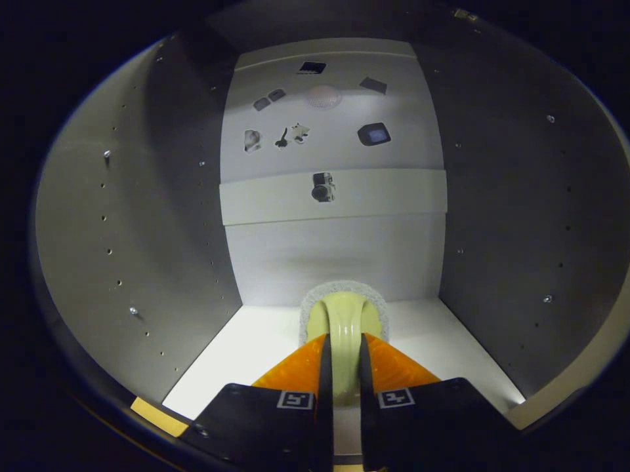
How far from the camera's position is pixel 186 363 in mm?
183

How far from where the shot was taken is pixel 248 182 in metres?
0.32

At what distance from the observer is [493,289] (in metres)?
0.17

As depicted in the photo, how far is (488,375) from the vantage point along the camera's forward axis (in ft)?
0.39

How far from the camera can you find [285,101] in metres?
0.28

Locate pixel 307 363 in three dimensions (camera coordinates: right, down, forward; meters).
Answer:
(-0.007, 0.079, 0.098)

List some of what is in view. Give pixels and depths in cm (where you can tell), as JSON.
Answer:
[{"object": "white cabinet floor", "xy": [235, 354], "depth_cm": 22.7}, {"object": "pale back panel", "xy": [333, 255], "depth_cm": 32.5}, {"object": "open cabinet", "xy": [136, 216]}]

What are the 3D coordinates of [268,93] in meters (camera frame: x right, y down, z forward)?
(-0.090, -0.277, 0.283)

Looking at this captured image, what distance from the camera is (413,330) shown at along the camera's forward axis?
249 millimetres

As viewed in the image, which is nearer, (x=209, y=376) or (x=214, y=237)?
(x=209, y=376)

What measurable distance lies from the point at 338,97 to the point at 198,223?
0.30m

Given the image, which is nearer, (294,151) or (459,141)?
(459,141)

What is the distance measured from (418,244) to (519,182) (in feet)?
0.65

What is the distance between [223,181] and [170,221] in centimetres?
13.6

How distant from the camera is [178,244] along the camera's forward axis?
232 millimetres

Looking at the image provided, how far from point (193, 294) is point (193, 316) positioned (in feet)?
0.12

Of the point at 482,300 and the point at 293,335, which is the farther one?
the point at 293,335

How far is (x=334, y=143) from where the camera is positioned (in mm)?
289
